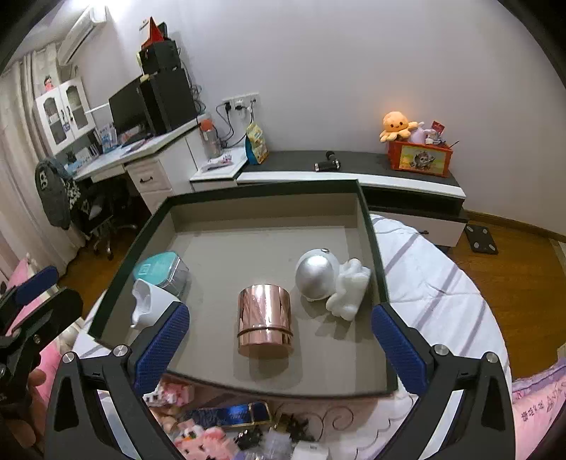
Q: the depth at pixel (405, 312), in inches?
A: Around 7.0 inches
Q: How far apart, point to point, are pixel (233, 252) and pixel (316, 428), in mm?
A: Around 219 millimetres
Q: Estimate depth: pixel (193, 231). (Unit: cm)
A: Around 31.6 centimetres
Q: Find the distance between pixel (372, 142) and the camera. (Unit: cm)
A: Around 106.8 centimetres
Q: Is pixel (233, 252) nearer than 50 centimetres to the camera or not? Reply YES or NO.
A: YES
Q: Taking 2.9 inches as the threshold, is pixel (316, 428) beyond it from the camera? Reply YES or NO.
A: YES
